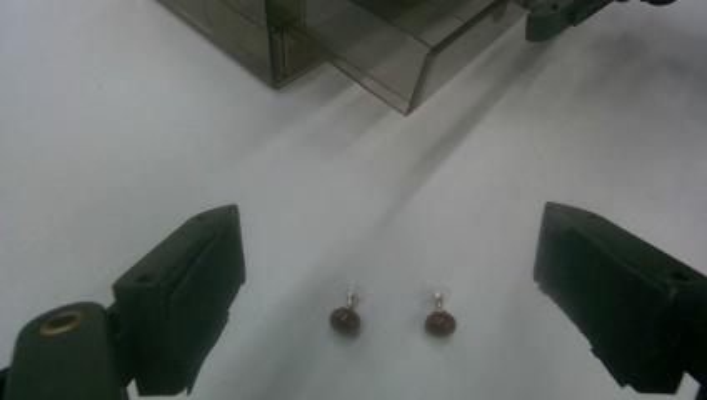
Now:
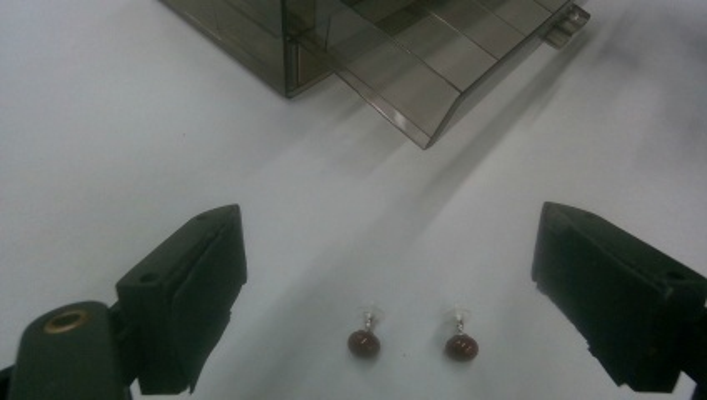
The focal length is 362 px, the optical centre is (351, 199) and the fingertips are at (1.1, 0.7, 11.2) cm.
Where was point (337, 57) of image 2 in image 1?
[319, 40]
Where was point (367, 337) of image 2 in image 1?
[348, 314]
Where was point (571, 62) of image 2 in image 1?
[549, 48]
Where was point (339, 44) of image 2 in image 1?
[318, 25]
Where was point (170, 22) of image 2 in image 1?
[162, 18]
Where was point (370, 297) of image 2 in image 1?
[354, 278]
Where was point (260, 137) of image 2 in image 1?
[249, 127]
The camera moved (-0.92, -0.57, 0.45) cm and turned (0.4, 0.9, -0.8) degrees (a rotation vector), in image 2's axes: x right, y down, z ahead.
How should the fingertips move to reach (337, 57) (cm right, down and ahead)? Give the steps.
Match in image 1: (319, 40)
Lens distortion: small
With the camera's turn undone = (319, 40) rotated by (-0.4, -0.9, 0.8) degrees = (316, 42)
Shift in x = 316 − 337 = -21 px
Pixels from centre = 316 − 351 = -35 px
Depth = (focal length × move right − pixels from centre × move ahead) ÷ shift = (362 × (-0.92) − (-35) × 0.45) ÷ (-21) = (-333.04 − (-15.75)) ÷ (-21) = -317.29 ÷ (-21) = 15.1 cm
Right of the camera = (x − centre x) × depth ÷ focal length = (337 − 351) × 15.1 ÷ 362 = -0.6 cm
Down from the camera = (y − centre y) × depth ÷ focal length = (57 − 199) × 15.1 ÷ 362 = -5.9 cm
From the fingertips = (right, down, depth) − fingertips = (-0.6, -5.9, 15.1) − (1.1, 0.7, 11.2) = (-1.7, -6.6, 3.9) cm
Is that point where the fingertips would close? no
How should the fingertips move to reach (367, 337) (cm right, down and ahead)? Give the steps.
Match in image 1: (348, 314)
Lens distortion: small
With the camera's turn undone = (348, 314) rotated by (-0.4, -0.9, 0.8) degrees = (341, 317)
Shift in x = 341 − 367 = -26 px
Pixels from centre = 341 − 351 = -10 px
Depth = (focal length × move right − pixels from centre × move ahead) ÷ shift = (362 × (-0.92) − (-10) × 0.45) ÷ (-26) = (-333.04 − (-4.5)) ÷ (-26) = -328.54 ÷ (-26) = 12.6 cm
Right of the camera = (x − centre x) × depth ÷ focal length = (367 − 351) × 12.6 ÷ 362 = 0.6 cm
Down from the camera = (y − centre y) × depth ÷ focal length = (337 − 199) × 12.6 ÷ 362 = 4.8 cm
From the fingertips = (right, down, depth) − fingertips = (0.6, 4.8, 12.6) − (1.1, 0.7, 11.2) = (-0.5, 4.1, 1.4) cm
Is that point where the fingertips would close? no
